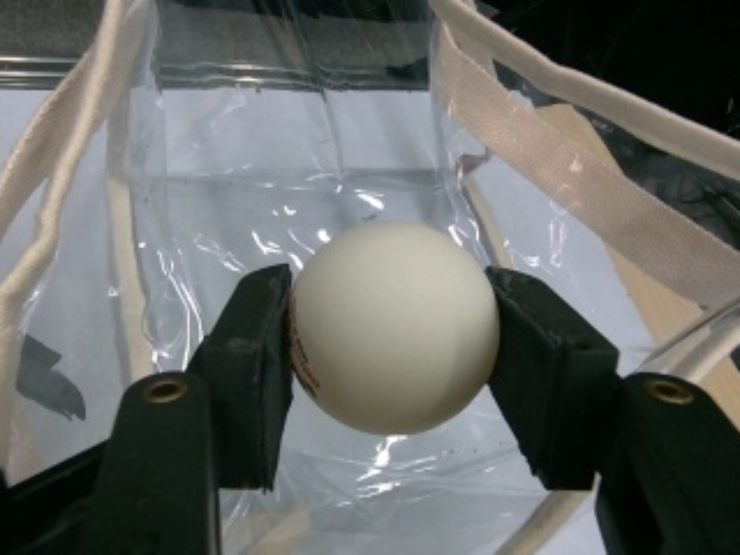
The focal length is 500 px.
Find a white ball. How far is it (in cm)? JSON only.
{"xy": [391, 306], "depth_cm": 8.3}
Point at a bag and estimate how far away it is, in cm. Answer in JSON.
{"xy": [211, 163], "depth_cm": 31.9}
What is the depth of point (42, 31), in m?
1.08
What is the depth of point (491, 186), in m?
0.38
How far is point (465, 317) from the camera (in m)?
0.09
